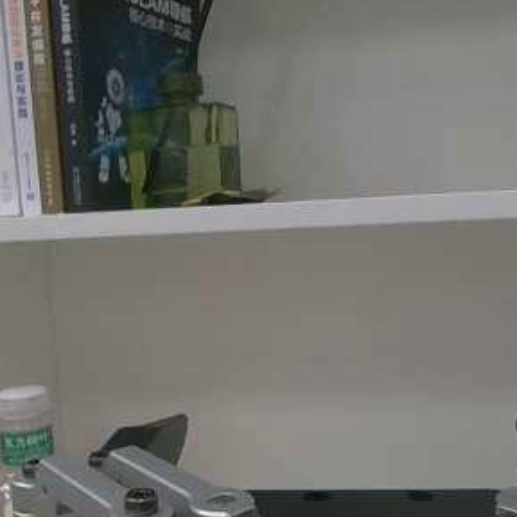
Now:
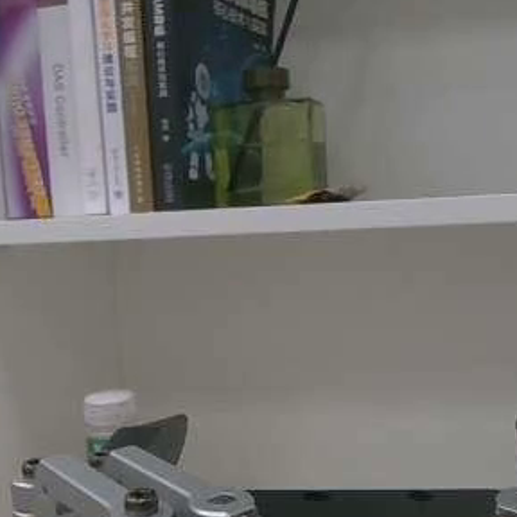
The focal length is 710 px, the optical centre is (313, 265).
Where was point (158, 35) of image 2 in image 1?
[66, 42]
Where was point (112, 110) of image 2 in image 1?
[23, 115]
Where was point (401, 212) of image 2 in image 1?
[284, 214]
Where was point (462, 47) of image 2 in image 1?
[379, 51]
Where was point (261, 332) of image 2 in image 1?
[191, 330]
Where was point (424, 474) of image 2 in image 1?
[348, 468]
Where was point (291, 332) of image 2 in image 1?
[220, 330]
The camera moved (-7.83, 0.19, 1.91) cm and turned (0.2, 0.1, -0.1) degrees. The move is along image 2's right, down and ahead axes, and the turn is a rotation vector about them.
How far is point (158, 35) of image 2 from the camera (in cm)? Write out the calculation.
In image 1: (66, 42)
Lens distortion: small
With the camera's turn undone = (66, 42) rotated by (-0.2, -0.1, 0.1) degrees = (65, 44)
Parallax in x = 65 − 158 = -93 px
Pixels from centre = 65 − 313 = -248 px
Depth = (focal length × move right − pixels from centre × move ahead) ÷ parallax = (710 × (-7.83) − (-248) × 1.91) ÷ (-93) = (-5559.3 − (-473.68)) ÷ (-93) = -5085.62 ÷ (-93) = 54.7 cm
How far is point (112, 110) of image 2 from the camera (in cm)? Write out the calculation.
In image 1: (23, 115)
Lens distortion: small
With the camera's turn undone = (23, 115) rotated by (-0.2, -0.1, 0.1) degrees = (22, 117)
Parallax in x = 22 − 112 = -90 px
Pixels from centre = 22 − 313 = -291 px
Depth = (focal length × move right − pixels from centre × move ahead) ÷ parallax = (710 × (-7.83) − (-291) × 1.91) ÷ (-90) = (-5559.3 − (-555.81)) ÷ (-90) = -5003.49 ÷ (-90) = 55.6 cm
